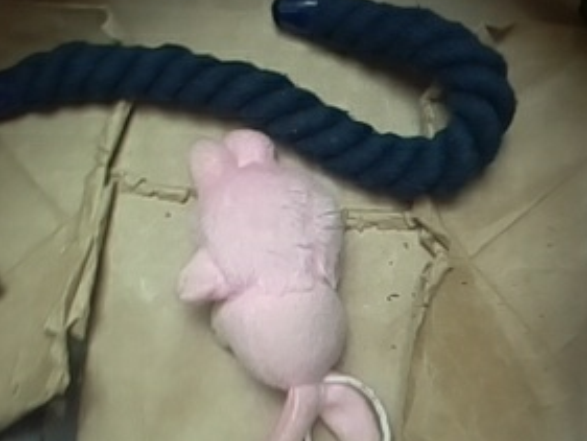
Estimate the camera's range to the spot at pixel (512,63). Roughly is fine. Its depth is about 23 cm.
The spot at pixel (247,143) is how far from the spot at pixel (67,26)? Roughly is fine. They're about 8 cm apart.
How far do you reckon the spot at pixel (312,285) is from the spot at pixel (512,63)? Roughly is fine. I get 10 cm.
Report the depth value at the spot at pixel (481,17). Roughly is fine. That's 23 cm.
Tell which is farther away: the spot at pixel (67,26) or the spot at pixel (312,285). The spot at pixel (67,26), by depth.
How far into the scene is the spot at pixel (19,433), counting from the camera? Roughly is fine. 20 cm or so.
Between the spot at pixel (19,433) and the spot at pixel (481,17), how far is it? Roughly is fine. That's roughly 20 cm.
